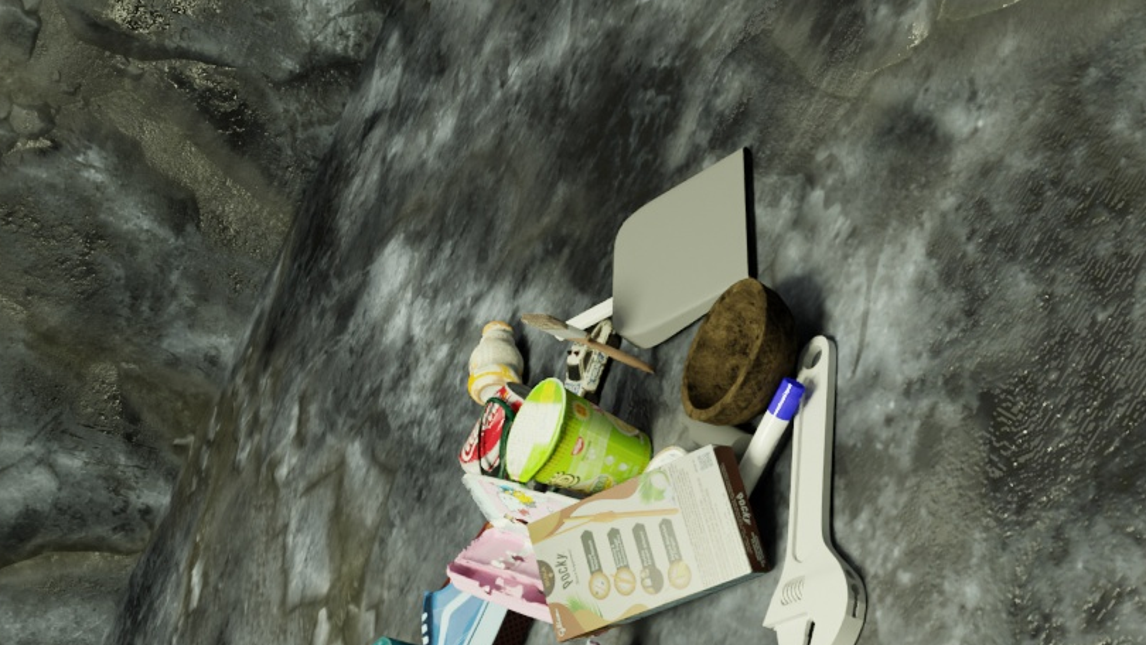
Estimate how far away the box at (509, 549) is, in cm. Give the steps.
Opposite edges: (520, 486), (494, 603)
Actual size ≈ 10.5 cm
Size in pixels = √((520 − 494)² + (603 − 486)²) = 120 px
Focal length ≈ 1300 px
Distance from the camera = focal length × actual size ÷ size in pixels = 1300 × 10.5 ÷ 120 = 113.8 cm
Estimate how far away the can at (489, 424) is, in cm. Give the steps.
Opposite edges: (508, 381), (483, 475)
Actual size ≈ 10.5 cm
Size in pixels = √((508 − 483)² + (475 − 381)²) = 97 px
Distance from the camera = focal length × actual size ÷ size in pixels = 1300 × 10.5 ÷ 97 = 140.7 cm
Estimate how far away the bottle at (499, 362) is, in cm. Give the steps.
Opposite edges: (488, 322), (486, 401)
Actual size ≈ 9.3 cm
Size in pixels = √((488 − 486)² + (401 − 322)²) = 79 px
Distance from the camera = focal length × actual size ÷ size in pixels = 1300 × 9.3 ÷ 79 = 153.0 cm
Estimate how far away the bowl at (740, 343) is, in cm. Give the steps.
Opposite edges: (740, 279), (740, 425)
Actual size ≈ 11.7 cm
Size in pixels = 425 − 279 = 146 px
Distance from the camera = focal length × actual size ÷ size in pixels = 1300 × 11.7 ÷ 146 = 104.2 cm
